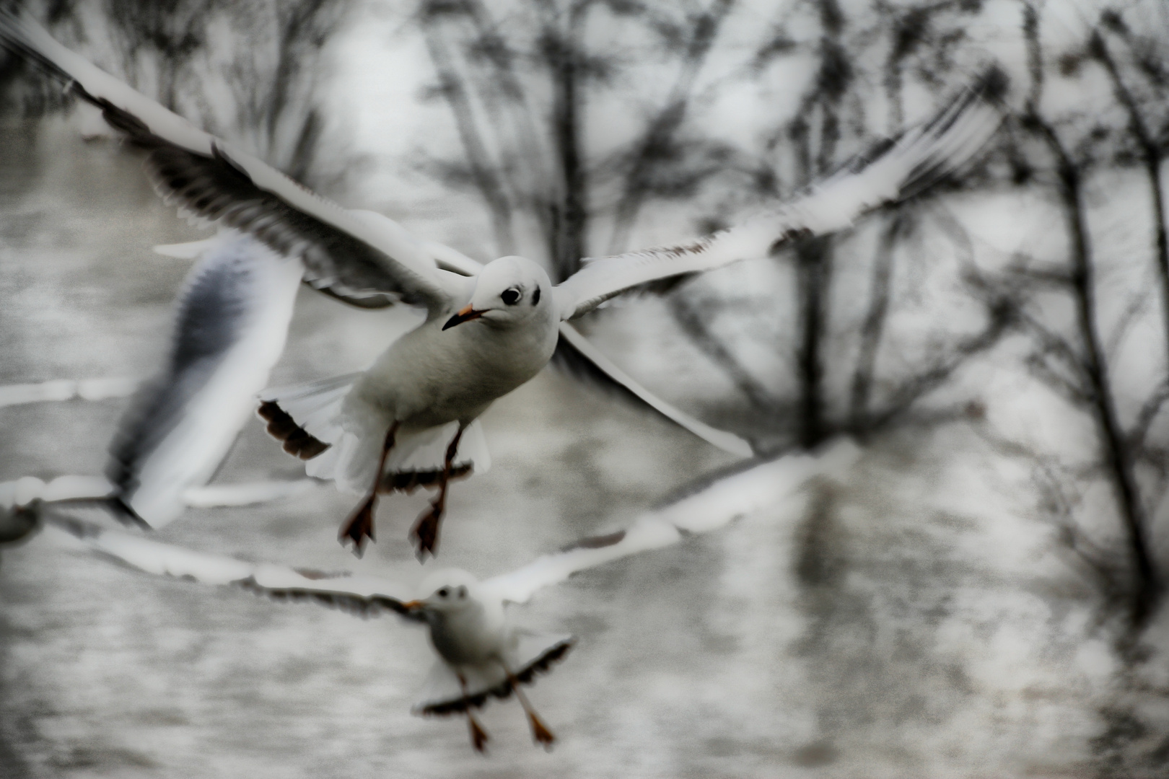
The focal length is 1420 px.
Where along the depth axis is the seagull at x=473, y=598, counting from the camera, in meters? Number only.
1.61

How big is the seagull at x=473, y=598 along its longest side, in meters? Number only.
0.92

